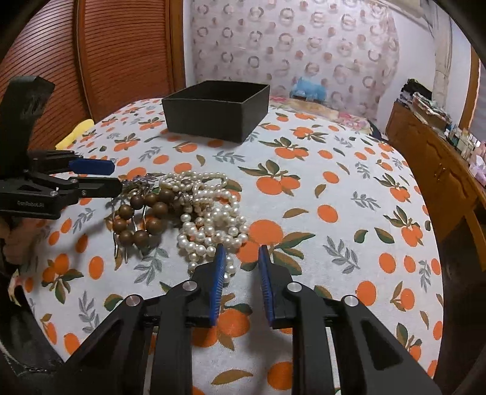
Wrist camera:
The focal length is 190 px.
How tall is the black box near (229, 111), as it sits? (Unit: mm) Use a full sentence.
As it sits, the black box near (229, 111) is 56 millimetres tall.
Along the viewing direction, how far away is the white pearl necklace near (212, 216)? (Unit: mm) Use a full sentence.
Seen from the camera, the white pearl necklace near (212, 216) lies at a depth of 142 millimetres.
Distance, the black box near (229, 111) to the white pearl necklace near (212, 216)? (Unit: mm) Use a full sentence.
The real-world distance between the black box near (229, 111) and the white pearl necklace near (212, 216) is approximately 135 millimetres.
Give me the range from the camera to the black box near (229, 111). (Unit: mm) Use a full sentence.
The estimated depth of the black box near (229, 111) from the camera is 203 millimetres.
